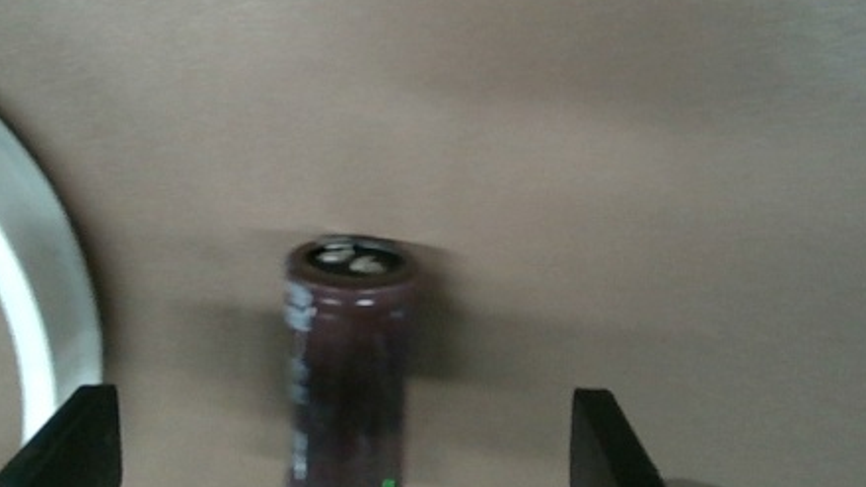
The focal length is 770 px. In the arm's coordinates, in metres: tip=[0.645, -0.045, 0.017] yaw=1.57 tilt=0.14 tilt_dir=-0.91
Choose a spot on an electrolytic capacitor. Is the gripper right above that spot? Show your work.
Electrolytic capacitor: pixel (344, 391)
Where the gripper would land: (345, 429)
Error right in the picture: about 0.001 m
Error up in the picture: about 0.011 m
Picture right, in the arm's axes = (cos(yaw), sin(yaw)) = (cos(1.57), sin(1.57)) = (0.001, 1.000)
Picture up, in the arm's axes = (-sin(yaw), cos(yaw)) = (-1.000, 0.001)
Move = error right * picture right + error up * picture up = 0.001 * (0.001, 1.000) + 0.011 * (-1.000, 0.001) = (-0.011, 0.001) m
New position = tip + move = (0.645, -0.045) + (-0.011, 0.001) = (0.634, -0.044) m
Distance to move = sqrt((-0.011)^2 + 0.001^2) = 0.011 m
Lined up (within 0.02 m)? 0.011 < 0.02, so yes
